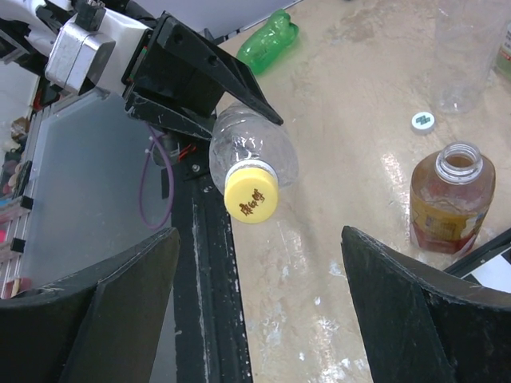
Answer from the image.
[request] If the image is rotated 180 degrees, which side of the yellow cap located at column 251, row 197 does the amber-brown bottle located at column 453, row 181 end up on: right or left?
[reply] left
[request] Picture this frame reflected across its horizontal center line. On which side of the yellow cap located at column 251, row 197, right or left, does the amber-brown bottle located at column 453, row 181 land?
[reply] right
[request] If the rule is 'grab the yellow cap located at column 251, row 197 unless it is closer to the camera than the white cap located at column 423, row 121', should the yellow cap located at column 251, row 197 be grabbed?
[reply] no
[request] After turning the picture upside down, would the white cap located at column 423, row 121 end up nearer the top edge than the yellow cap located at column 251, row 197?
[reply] no
